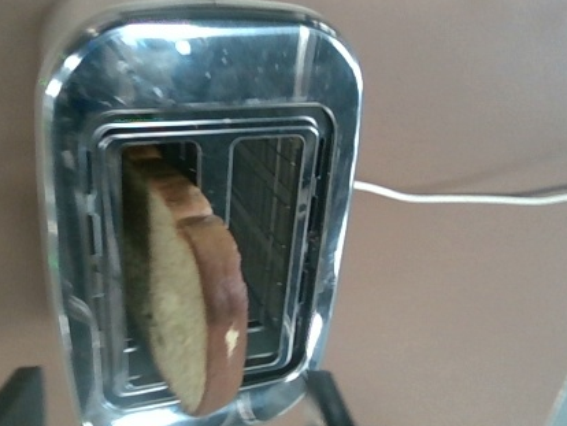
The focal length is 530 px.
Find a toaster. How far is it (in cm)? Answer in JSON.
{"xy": [243, 88], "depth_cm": 23.4}
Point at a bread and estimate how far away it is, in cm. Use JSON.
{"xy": [185, 284], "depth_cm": 22.4}
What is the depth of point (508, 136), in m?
0.53
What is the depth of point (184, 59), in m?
0.22
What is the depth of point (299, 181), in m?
0.27
